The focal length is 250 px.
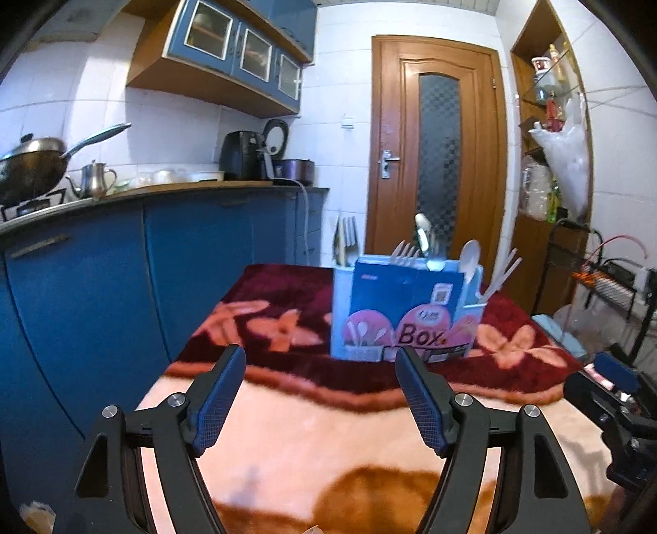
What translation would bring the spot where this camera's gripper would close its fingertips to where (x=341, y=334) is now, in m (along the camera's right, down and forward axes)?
(0.021, 0.025, 0.148)

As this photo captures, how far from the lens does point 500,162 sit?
1120 mm

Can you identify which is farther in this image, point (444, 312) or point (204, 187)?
point (204, 187)

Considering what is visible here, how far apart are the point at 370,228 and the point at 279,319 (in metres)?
1.293

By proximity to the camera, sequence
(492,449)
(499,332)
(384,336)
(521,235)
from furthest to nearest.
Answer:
(521,235), (499,332), (384,336), (492,449)

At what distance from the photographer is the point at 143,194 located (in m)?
0.459

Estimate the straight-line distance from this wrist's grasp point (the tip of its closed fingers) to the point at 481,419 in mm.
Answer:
87

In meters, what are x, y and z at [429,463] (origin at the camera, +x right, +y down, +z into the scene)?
(0.085, 0.145, 0.150)

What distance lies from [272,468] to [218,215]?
2.493 feet

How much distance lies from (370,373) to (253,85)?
52.80 inches

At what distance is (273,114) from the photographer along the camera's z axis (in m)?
1.426

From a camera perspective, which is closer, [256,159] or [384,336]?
[384,336]

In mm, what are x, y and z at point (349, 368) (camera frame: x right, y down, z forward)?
(29, 95, 265)

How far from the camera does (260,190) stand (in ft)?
3.072

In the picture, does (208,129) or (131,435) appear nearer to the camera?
(131,435)

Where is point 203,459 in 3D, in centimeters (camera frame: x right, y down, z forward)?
(-9.3, 13.9, 14.5)

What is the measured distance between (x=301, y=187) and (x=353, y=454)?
1210mm

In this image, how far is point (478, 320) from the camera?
0.267 meters

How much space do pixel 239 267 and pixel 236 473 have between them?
0.837 m

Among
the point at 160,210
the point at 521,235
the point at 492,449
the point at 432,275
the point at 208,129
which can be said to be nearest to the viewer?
the point at 492,449

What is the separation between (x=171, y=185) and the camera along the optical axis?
0.537 meters

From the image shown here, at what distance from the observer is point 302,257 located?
56.73 inches

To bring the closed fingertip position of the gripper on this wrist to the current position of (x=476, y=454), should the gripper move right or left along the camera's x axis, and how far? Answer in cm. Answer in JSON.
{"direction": "right", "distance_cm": 4.2}

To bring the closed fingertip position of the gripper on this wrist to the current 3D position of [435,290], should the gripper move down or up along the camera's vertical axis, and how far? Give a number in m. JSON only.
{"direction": "up", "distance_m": 0.025}

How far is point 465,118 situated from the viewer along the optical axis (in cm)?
110.9

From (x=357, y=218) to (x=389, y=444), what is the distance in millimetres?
1513

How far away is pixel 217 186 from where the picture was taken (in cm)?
69.5
